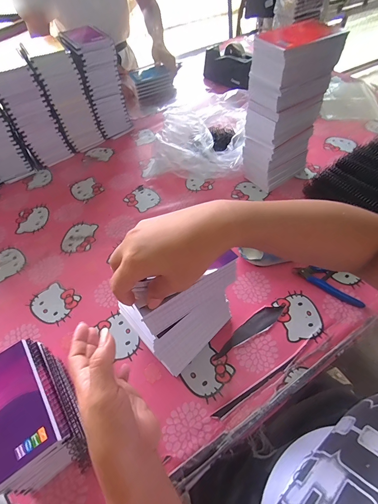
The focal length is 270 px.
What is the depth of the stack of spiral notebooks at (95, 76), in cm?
73.5
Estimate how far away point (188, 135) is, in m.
0.665
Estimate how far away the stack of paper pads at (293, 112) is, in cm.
55.3
